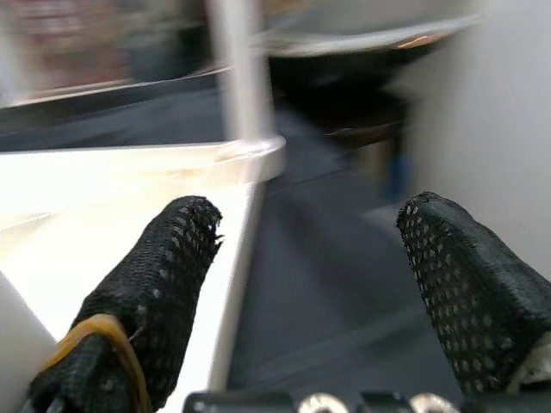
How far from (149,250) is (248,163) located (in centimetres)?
27.1

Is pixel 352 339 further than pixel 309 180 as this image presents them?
No

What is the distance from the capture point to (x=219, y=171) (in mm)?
330

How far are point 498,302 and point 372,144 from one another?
29.67 inches

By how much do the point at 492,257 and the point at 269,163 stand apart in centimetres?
28.9

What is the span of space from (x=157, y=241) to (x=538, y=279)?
72mm

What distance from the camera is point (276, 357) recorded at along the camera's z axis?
177 mm

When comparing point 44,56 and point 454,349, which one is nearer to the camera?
point 454,349

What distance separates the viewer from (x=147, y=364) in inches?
2.41

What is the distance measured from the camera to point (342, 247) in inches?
9.74

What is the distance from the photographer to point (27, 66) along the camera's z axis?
0.828 meters

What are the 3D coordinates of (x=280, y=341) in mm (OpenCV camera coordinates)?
(2, 73, 184)

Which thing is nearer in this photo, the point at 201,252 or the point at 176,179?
the point at 201,252

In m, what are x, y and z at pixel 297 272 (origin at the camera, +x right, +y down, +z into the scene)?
(0.014, 0.044, 0.227)

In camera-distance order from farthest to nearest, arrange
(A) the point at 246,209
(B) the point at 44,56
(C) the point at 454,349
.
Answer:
(B) the point at 44,56 > (A) the point at 246,209 > (C) the point at 454,349

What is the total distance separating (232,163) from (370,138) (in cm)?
51.2

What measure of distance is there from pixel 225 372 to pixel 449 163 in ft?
2.686

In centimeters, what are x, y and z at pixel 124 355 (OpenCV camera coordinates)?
(-2.6, 2.5, 5.8)

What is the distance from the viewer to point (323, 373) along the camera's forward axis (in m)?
0.168

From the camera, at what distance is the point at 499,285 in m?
0.061

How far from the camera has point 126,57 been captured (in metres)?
0.858

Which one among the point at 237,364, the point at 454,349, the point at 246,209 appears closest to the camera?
the point at 454,349

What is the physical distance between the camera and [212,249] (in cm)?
9.5
